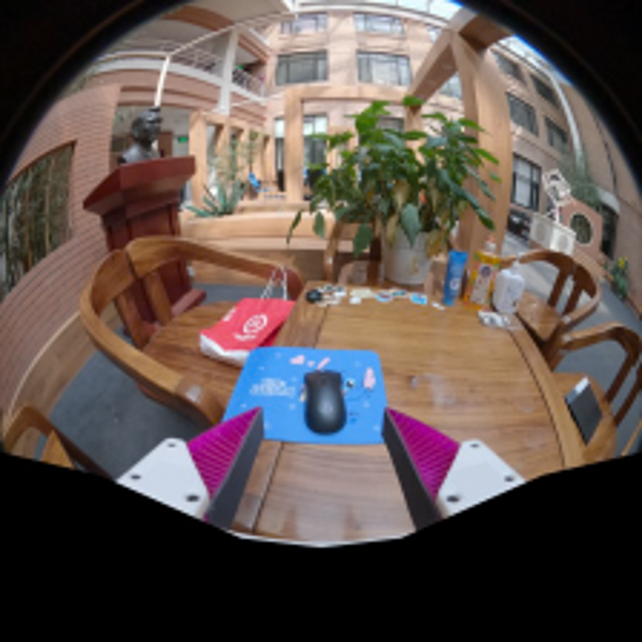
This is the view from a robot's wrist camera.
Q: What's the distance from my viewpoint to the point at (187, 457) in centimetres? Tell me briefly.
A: Maybe 8.6 centimetres.
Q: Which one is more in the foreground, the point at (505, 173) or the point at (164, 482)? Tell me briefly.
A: The point at (164, 482), by the look of it.
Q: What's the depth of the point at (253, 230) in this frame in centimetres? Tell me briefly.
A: It's about 214.2 centimetres away.
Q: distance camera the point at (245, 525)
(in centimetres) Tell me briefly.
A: I'd say 21.2 centimetres.
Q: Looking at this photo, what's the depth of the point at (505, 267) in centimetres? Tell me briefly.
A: Its depth is about 115.6 centimetres.
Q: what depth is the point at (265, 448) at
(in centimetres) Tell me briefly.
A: Approximately 31.8 centimetres.
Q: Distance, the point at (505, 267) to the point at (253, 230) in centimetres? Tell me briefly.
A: 203.8 centimetres
